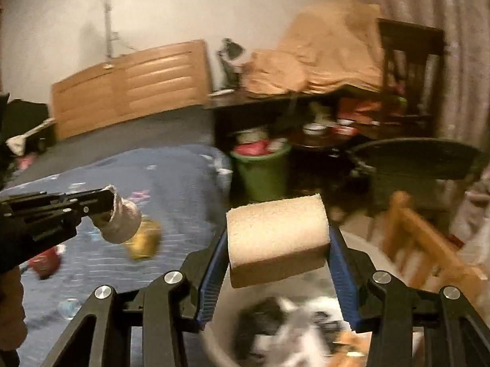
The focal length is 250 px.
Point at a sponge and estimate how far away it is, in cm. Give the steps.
Position in the image: (276, 241)
Edges: (227, 248), (328, 233)
Size in pixels = √((328 − 227)² + (248 − 233)²) = 102 px
Actual size ≈ 4.8 cm
Depth = focal length × actual size / size in pixels = 250 × 4.8 / 102 = 11.8 cm
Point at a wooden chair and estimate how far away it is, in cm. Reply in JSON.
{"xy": [423, 235], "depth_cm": 36.5}
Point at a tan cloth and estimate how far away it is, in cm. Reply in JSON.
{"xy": [326, 54], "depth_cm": 138.2}
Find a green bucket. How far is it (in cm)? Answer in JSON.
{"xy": [264, 175], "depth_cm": 138.1}
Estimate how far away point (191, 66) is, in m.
1.74
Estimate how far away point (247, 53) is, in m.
1.85
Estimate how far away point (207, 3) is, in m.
1.61
